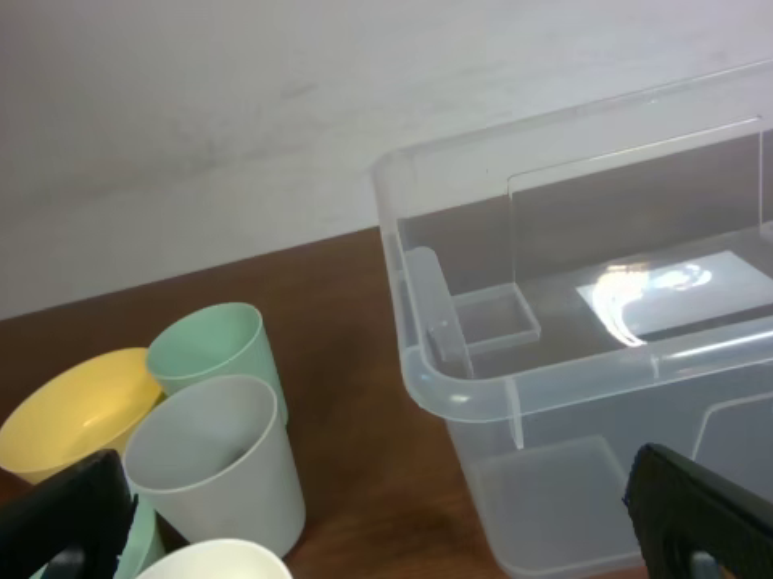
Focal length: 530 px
Question: A person stands in front of the camera, facing it. Which of their hands, left or right, is farther from the container at (643, 238)?
Answer: right

Question: If this photo were placed immediately to the right of another photo, would the green cup at (213, 344) be closer to the join than to this photo's outer edge?
Answer: yes

